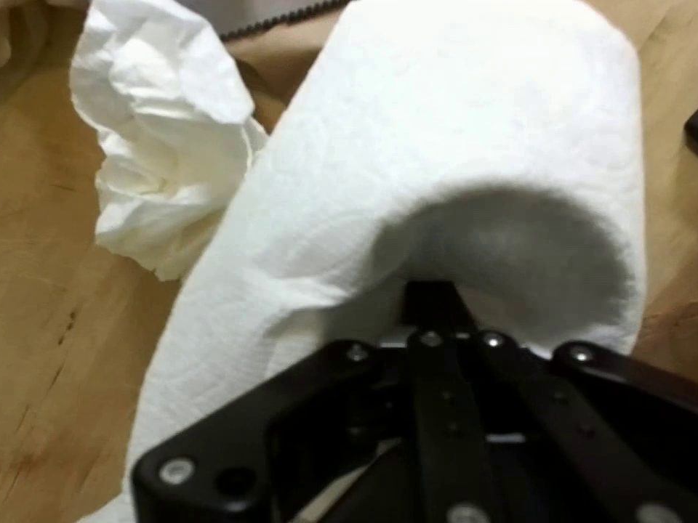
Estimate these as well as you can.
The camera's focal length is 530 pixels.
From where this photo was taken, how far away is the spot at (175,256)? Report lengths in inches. 7.5
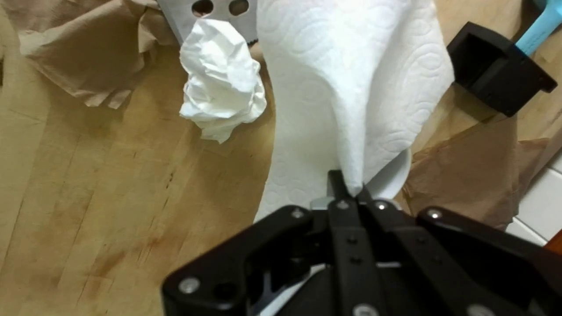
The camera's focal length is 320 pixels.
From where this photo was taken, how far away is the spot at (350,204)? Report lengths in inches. 5.1
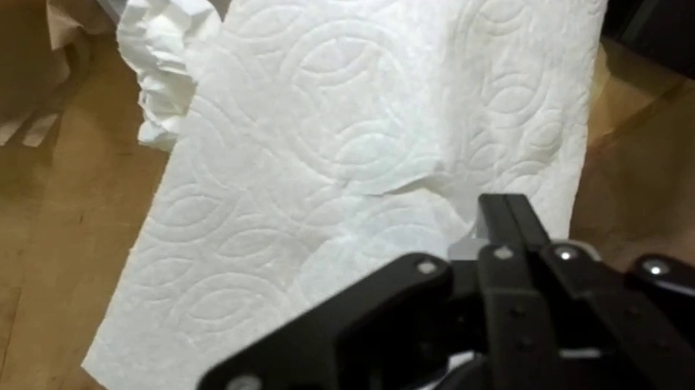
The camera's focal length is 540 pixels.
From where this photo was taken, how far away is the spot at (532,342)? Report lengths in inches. 3.5
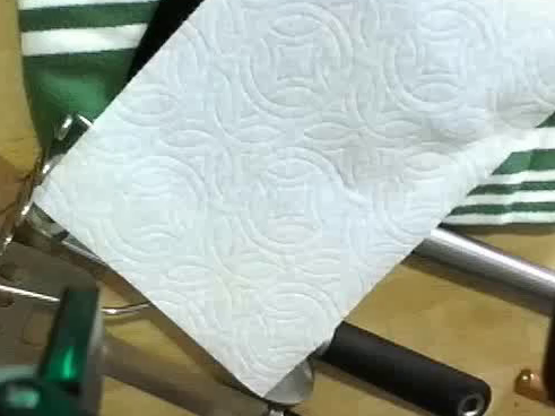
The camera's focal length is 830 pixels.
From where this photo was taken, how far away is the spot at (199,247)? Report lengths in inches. 17.5
